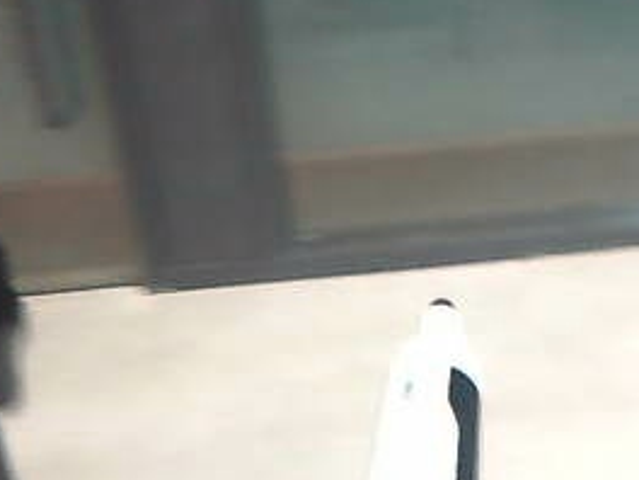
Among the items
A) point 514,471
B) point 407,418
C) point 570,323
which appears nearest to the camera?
point 407,418

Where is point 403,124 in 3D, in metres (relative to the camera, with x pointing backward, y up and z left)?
(-2.069, 0.217, -0.156)

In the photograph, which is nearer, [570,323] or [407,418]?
[407,418]

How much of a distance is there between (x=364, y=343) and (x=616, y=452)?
526 mm

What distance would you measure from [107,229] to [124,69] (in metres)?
0.308

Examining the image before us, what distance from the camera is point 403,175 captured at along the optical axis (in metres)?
2.113

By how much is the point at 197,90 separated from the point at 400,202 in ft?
1.451

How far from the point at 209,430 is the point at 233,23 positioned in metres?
0.689

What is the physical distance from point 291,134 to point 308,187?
11.1 cm

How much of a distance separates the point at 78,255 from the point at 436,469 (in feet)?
6.675

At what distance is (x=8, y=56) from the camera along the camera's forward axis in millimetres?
1966

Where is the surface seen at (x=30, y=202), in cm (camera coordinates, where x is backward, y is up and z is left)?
(-208.0, 6.8, 51.2)

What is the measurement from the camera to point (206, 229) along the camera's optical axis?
6.812ft

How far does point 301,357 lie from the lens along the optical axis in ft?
6.196

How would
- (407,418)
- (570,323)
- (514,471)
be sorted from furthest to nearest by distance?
1. (570,323)
2. (514,471)
3. (407,418)

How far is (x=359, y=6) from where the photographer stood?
1981 mm

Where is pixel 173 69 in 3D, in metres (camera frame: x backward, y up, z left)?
(-1.957, 0.295, 0.249)

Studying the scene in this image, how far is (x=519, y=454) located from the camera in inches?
61.90

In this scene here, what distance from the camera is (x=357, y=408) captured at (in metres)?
1.711

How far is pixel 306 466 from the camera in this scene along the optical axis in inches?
62.51

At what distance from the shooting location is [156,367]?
193.2cm

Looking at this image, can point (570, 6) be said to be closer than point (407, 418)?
No
